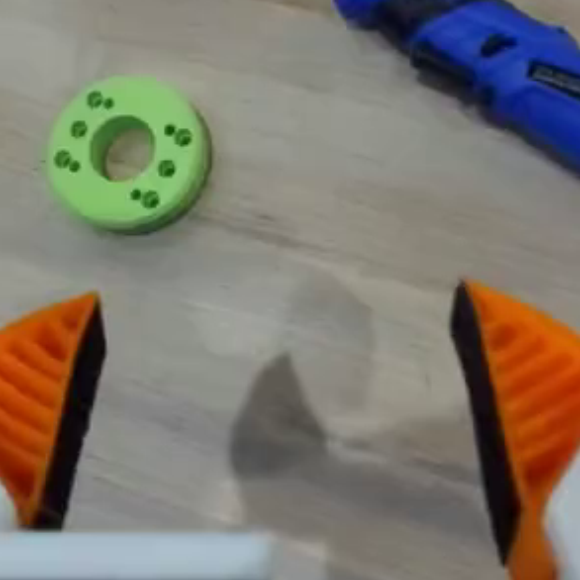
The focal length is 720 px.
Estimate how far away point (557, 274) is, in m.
0.374
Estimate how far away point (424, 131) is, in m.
0.399
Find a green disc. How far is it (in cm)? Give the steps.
Pixel: (121, 103)
Edges: (74, 210), (185, 99)
Apparent size = √((185 − 74)² + (210 − 99)²) = 157 px
Real size ≈ 8.7 cm
Depth = focal length × real size / apparent size = 720 × 8.7 / 157 = 39.9 cm
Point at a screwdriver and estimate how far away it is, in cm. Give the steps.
Pixel: (509, 60)
Edges: (521, 134), (578, 46)
Apparent size = √((578 − 521)² + (134 − 46)²) = 105 px
Real size ≈ 4.9 cm
Depth = focal length × real size / apparent size = 720 × 4.9 / 105 = 33.6 cm
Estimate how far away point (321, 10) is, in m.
0.423
